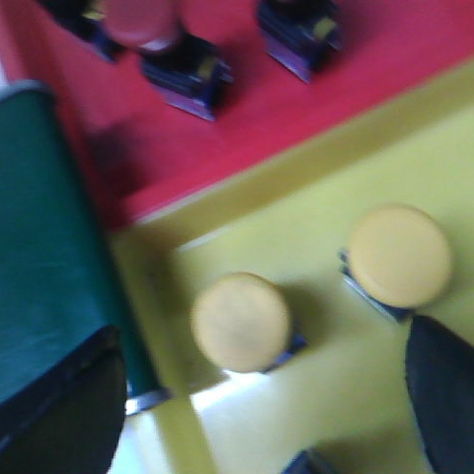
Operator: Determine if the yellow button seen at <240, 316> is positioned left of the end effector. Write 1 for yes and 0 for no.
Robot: 1
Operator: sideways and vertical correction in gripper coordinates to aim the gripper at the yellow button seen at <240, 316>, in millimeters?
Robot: left 11 millimeters and down 28 millimeters
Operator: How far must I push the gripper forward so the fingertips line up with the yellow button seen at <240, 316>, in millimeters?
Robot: 66 millimeters
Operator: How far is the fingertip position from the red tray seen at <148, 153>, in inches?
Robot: 8.0 inches
